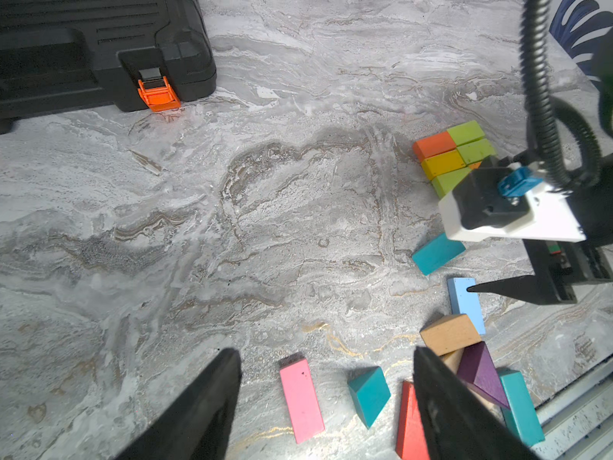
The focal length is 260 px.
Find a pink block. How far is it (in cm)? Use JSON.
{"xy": [307, 420], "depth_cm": 24.6}
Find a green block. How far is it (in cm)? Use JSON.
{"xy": [465, 133], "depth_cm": 39.9}
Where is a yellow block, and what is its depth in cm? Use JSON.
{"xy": [447, 161], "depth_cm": 37.5}
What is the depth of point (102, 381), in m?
0.244
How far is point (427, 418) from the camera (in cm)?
8.7
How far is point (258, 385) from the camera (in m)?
0.261
